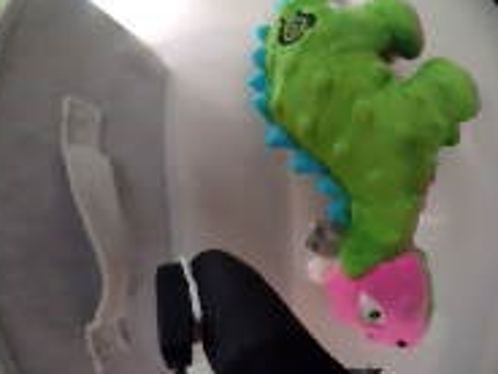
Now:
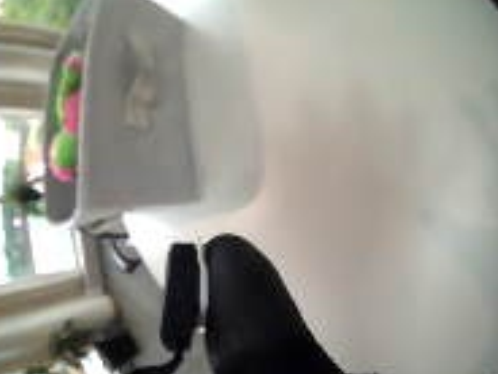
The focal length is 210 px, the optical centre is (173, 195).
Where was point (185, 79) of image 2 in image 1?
[185, 214]
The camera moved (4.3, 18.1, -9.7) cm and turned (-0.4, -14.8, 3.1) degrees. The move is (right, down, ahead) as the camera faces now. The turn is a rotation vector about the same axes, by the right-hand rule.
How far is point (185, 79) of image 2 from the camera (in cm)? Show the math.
Same point in image 1: (185, 214)
Lens distortion: too large to triangulate
Depth ≈ 27.9 cm
